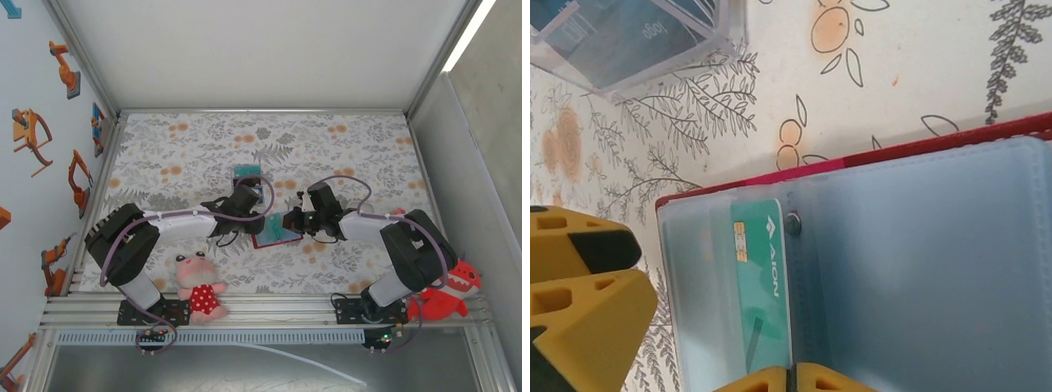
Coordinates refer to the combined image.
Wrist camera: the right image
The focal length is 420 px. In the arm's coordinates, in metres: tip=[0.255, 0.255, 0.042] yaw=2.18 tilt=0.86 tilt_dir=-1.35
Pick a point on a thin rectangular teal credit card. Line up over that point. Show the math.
Thin rectangular teal credit card: at (763, 280)
Spot straight below the gripper: (853, 357)
Gap right in the picture ~ -0.015 m
Gap up in the picture ~ 0.021 m
Picture right, in the arm's axes = (cos(yaw), sin(yaw)) = (cos(2.18), sin(2.18)) = (-0.572, 0.820)
Picture up, in the arm's axes = (-sin(yaw), cos(yaw)) = (-0.820, -0.572)
Move = gap right * picture right + gap up * picture up = -0.015 * (-0.572, 0.820) + 0.021 * (-0.820, -0.572) = (-0.009, -0.024) m
Goal = tip + move = (0.255, 0.255) + (-0.009, -0.024) = (0.246, 0.231) m
Length of the move = sqrt((-0.009)**2 + (-0.024)**2) = 0.026 m
Lined up before the move (within 0.02 m)? 0.026 >= 0.02, so no
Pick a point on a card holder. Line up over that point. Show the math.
Card holder: at (936, 302)
Spot straight below the gripper: (853, 357)
Gap right in the picture ~ 0.023 m
Gap up in the picture ~ 0.021 m
Picture right, in the arm's axes = (cos(yaw), sin(yaw)) = (cos(2.18), sin(2.18)) = (-0.572, 0.820)
Picture up, in the arm's axes = (-sin(yaw), cos(yaw)) = (-0.820, -0.572)
Move = gap right * picture right + gap up * picture up = 0.023 * (-0.572, 0.820) + 0.021 * (-0.820, -0.572) = (-0.030, 0.007) m
Goal = tip + move = (0.255, 0.255) + (-0.030, 0.007) = (0.225, 0.262) m
Length of the move = sqrt((-0.030)**2 + 0.007**2) = 0.031 m
Lined up before the move (within 0.02 m)? 0.031 >= 0.02, so no
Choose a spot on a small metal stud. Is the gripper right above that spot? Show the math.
Small metal stud: at (794, 225)
Spot straight below the gripper: (853, 357)
Gap right in the picture ~ -0.015 m
Gap up in the picture ~ 0.034 m
Picture right, in the arm's axes = (cos(yaw), sin(yaw)) = (cos(2.18), sin(2.18)) = (-0.572, 0.820)
Picture up, in the arm's axes = (-sin(yaw), cos(yaw)) = (-0.820, -0.572)
Move = gap right * picture right + gap up * picture up = -0.015 * (-0.572, 0.820) + 0.034 * (-0.820, -0.572) = (-0.019, -0.032) m
Goal = tip + move = (0.255, 0.255) + (-0.019, -0.032) = (0.236, 0.223) m
Length of the move = sqrt((-0.019)**2 + (-0.032)**2) = 0.037 m
Lined up (within 0.02 m)? 0.037 >= 0.02, so no
